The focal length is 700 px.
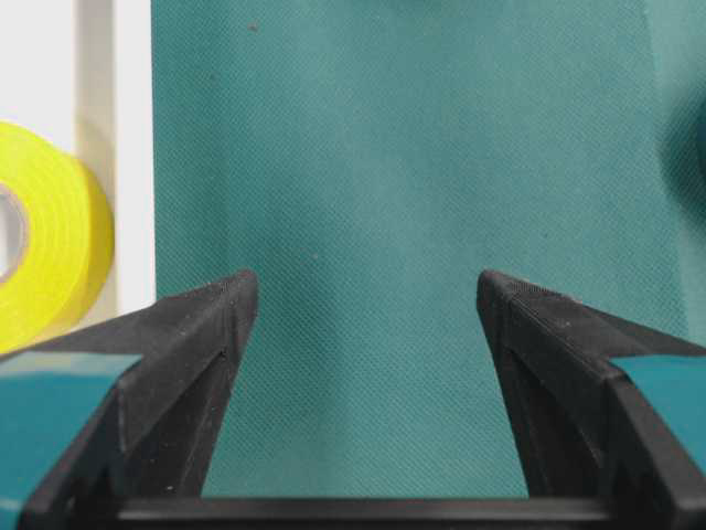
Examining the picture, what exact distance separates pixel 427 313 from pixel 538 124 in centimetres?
7.1

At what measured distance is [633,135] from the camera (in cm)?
22.3

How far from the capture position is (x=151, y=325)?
0.123 m

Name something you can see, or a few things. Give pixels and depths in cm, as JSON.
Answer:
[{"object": "yellow tape", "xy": [44, 248], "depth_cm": 21.3}]

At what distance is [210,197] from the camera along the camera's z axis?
0.231 meters

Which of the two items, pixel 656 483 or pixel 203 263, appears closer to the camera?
pixel 656 483

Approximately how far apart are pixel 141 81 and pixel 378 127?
0.251 feet

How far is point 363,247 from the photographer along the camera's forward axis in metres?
0.225

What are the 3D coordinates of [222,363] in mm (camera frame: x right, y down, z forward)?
(-25, 22, 146)

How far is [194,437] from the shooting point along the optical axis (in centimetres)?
13.3

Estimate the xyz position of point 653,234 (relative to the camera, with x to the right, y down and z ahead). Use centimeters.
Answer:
(9.7, -0.8, 21.8)

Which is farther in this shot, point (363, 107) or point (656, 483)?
point (363, 107)

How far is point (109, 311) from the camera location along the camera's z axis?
9.08 inches

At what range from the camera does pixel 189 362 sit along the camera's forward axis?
12.6 centimetres

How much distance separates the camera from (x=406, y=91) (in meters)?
0.231

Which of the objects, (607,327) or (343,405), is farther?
(343,405)

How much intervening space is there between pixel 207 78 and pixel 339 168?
5.5 cm

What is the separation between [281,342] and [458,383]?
5.7 centimetres
